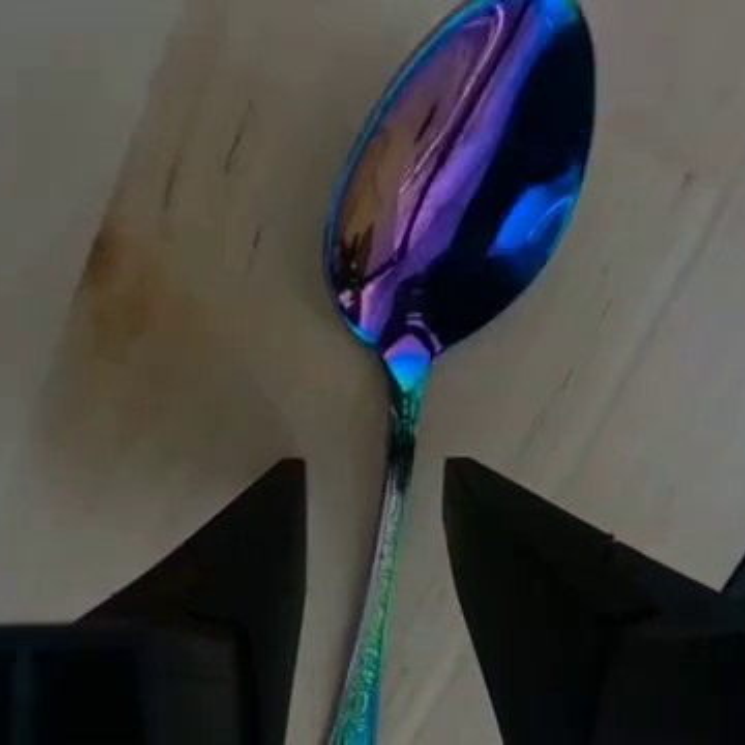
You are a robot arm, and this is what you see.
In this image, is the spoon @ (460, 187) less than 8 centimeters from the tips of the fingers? Yep
